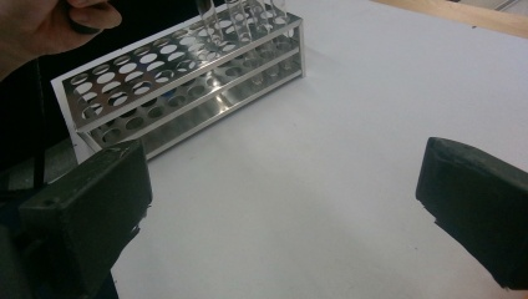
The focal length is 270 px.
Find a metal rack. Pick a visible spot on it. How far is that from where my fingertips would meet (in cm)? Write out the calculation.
Where the fingertips would meet: pixel (284, 170), depth ~ 11.2 cm
Metal rack: pixel (162, 90), depth ~ 24.6 cm
Ahead = object depth - fingertip depth = 24.6 - 11.2 = 13.4 cm
Right of the fingertips ~ -10.0 cm
Down from the fingertips ~ -6.3 cm
Distance = sqrt(ahead**2 + right**2 + down**2) = sqrt(13.4**2 + (-10.0)**2 + (-6.3)**2) = 17.9 cm
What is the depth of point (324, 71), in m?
0.338
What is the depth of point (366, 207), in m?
0.213
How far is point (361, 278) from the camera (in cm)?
18.1
